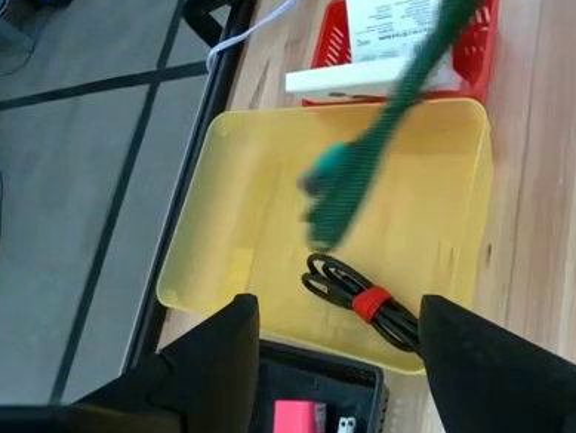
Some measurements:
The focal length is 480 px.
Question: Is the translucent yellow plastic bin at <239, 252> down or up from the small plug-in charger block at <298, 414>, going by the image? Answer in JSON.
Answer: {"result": "up"}

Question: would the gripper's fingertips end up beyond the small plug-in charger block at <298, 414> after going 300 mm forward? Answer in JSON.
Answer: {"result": true}

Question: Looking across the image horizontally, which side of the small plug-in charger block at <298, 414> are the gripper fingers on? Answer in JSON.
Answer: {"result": "right"}

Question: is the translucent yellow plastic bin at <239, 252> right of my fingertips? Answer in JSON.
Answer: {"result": false}

